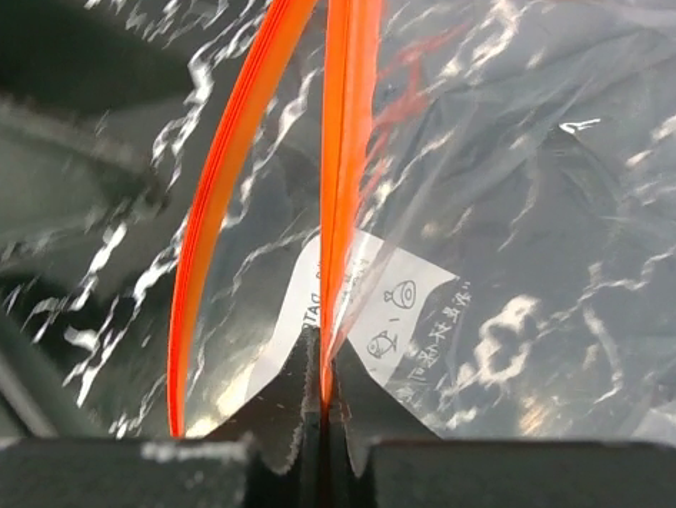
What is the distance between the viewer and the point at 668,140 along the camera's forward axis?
0.250 m

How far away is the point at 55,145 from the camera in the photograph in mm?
111

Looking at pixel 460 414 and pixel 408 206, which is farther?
pixel 408 206

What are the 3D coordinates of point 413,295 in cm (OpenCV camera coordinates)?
(3.6, 2.0, 26.8)

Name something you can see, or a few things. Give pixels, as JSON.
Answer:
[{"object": "zipper", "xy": [345, 136]}]

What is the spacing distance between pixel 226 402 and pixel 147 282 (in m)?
0.080

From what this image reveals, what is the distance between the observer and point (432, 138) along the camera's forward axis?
27.8 centimetres

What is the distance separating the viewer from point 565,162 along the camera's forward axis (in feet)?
0.853

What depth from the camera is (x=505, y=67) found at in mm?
275

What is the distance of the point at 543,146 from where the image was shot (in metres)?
0.264

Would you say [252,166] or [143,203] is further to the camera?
[252,166]

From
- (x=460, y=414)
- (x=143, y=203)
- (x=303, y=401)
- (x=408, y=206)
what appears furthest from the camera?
(x=408, y=206)

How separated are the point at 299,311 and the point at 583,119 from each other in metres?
0.162

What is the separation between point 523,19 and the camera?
277 millimetres

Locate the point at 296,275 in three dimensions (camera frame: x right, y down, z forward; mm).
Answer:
(-21, 11, 284)

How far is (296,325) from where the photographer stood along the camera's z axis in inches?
11.02

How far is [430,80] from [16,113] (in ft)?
0.706

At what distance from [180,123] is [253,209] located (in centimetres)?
7.0
